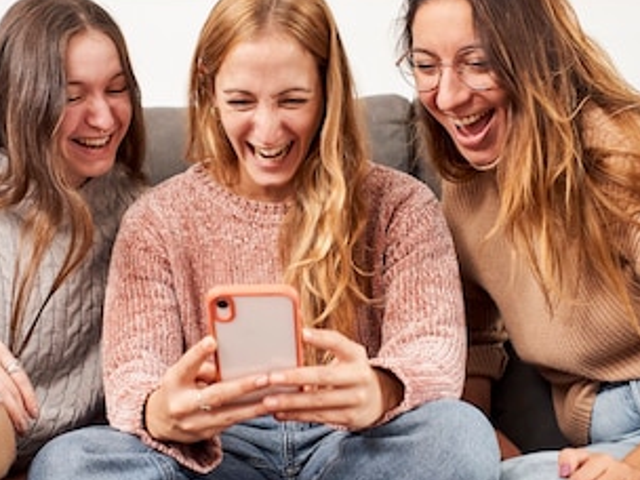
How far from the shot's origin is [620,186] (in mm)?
921

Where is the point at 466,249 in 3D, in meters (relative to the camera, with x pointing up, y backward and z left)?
(-0.01, -1.08, -0.18)

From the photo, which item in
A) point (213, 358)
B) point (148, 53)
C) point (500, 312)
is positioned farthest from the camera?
point (148, 53)

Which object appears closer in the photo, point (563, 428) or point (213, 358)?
point (213, 358)

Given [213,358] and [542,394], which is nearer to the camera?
[213,358]

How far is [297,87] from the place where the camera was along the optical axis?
96 cm

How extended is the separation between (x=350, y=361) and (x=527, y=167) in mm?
303

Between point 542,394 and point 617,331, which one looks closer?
point 617,331

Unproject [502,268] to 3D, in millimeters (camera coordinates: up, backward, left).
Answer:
(-33, -1023, -217)

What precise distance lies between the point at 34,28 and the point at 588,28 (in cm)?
104

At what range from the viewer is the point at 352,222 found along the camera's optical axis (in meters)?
0.98

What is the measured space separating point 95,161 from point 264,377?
0.46 m

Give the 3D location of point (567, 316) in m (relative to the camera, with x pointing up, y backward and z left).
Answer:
(-0.08, -0.95, -0.27)

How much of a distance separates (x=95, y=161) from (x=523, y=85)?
0.53m

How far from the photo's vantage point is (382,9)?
1.58m

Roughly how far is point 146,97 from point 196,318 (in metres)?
0.69

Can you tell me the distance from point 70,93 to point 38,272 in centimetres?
22

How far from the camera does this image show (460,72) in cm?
96

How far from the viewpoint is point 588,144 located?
3.11 feet

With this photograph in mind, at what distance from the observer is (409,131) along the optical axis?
1281 millimetres

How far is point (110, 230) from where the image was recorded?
109 centimetres

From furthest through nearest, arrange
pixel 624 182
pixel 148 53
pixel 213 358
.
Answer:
pixel 148 53 > pixel 624 182 > pixel 213 358

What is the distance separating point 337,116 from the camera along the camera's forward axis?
3.19ft
